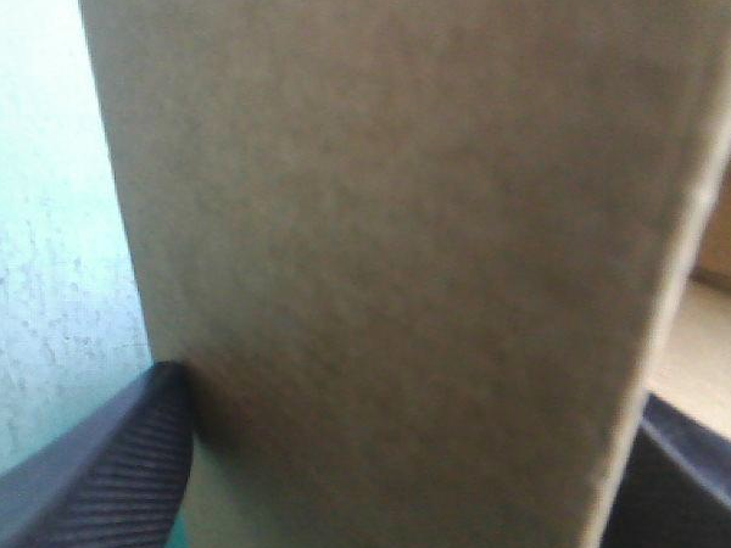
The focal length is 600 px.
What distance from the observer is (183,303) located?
11.0cm

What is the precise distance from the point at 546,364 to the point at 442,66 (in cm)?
3.3

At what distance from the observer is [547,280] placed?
6.2 centimetres

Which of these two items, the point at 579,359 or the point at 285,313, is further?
the point at 285,313

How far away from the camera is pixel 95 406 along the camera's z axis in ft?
1.116

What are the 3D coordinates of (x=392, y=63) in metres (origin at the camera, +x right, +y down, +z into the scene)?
(0.003, -0.022, 0.063)

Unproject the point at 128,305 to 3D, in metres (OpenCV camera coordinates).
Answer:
(-0.143, 0.018, 0.366)

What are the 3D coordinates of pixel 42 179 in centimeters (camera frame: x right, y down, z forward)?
(-19.4, -5.7, 36.2)

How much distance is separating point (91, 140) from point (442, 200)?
0.378 m

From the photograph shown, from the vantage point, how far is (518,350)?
0.067 m

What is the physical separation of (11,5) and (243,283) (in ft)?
1.316

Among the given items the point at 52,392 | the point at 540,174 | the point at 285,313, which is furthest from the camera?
the point at 52,392

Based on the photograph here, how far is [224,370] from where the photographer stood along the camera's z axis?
108 mm

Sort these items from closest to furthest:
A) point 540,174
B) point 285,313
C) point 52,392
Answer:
point 540,174 → point 285,313 → point 52,392

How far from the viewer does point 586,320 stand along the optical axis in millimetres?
61

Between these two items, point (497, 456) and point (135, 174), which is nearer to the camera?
point (497, 456)

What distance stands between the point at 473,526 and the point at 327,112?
0.056 meters

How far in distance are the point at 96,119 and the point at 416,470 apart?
37.9 centimetres

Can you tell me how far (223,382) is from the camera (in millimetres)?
110

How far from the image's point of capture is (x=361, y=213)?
0.239ft

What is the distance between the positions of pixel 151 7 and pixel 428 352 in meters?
0.062

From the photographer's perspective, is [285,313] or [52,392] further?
[52,392]

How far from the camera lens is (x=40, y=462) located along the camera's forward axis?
0.273ft
